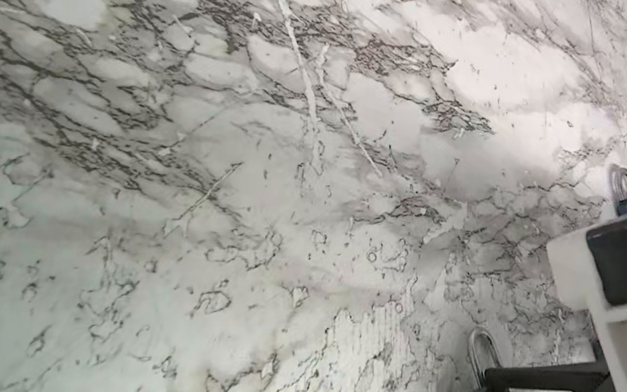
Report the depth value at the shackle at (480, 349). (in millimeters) Its depth is about 283 mm.
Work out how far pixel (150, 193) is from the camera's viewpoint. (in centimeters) Around 22.5 cm.
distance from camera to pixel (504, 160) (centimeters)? Approximately 33.6 cm.
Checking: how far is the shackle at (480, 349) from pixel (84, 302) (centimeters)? About 20.6 cm.
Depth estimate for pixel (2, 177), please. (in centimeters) About 20.6 cm from the camera.
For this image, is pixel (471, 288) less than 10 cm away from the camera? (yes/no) no
